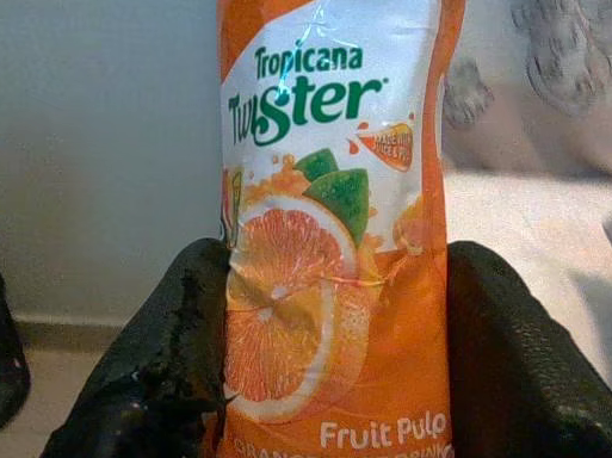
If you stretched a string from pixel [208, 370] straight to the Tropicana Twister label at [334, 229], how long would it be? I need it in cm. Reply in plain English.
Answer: Just about 2.9 centimetres.
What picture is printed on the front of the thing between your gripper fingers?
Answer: Sliced citrus fruit with green leaves
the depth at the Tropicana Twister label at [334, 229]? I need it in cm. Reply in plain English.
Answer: I'd estimate 7.8 centimetres.
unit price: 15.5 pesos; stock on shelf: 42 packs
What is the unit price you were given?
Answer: 15.5 pesos
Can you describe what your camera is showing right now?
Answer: Two black gripper fingers are on either side of an orange and white Tropicana Twister drink package, with a pale, plain background behind it.
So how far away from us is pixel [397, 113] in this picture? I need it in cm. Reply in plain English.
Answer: I'd say 8.0 centimetres.
